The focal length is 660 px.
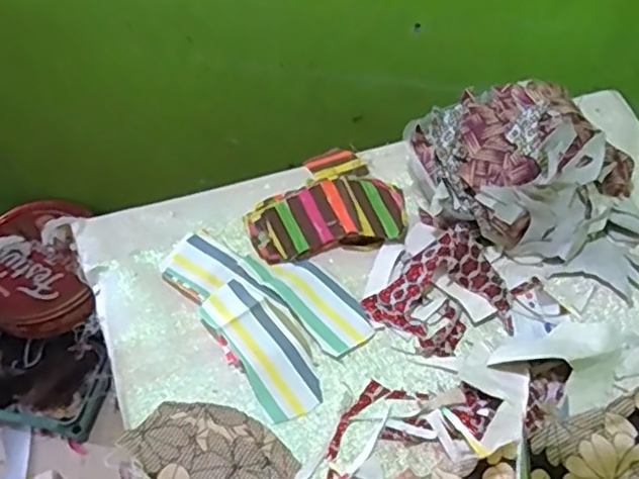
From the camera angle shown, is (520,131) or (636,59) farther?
(636,59)

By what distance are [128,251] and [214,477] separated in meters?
0.231

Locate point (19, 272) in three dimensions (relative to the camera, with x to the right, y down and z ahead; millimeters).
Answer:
(-565, 62, 1252)

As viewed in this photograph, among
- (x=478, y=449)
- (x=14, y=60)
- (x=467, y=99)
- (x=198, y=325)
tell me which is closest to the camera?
(x=478, y=449)

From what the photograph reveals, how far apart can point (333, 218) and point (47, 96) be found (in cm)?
72.5

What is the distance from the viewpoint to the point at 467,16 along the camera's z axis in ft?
2.738

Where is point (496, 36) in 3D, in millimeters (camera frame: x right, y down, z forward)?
(227, -259, 851)

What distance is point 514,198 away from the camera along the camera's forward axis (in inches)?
23.66

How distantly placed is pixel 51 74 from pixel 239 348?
2.415 ft

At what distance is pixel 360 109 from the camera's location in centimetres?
101.0

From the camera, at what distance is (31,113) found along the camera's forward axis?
1.167m

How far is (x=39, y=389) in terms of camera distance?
126.4cm

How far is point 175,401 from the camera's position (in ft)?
1.810

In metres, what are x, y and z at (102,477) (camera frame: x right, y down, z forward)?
(-0.402, 0.442, 1.232)

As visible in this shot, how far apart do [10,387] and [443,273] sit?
1.002m

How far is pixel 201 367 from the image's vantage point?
0.571 metres

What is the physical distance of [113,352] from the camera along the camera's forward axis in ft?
1.922

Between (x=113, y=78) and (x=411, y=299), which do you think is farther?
(x=113, y=78)

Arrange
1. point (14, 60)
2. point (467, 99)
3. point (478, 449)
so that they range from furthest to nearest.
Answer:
point (14, 60) → point (467, 99) → point (478, 449)

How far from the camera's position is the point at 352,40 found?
0.913 meters

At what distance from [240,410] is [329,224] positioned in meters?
0.192

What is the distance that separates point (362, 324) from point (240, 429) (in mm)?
141

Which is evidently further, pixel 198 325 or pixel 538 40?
pixel 538 40
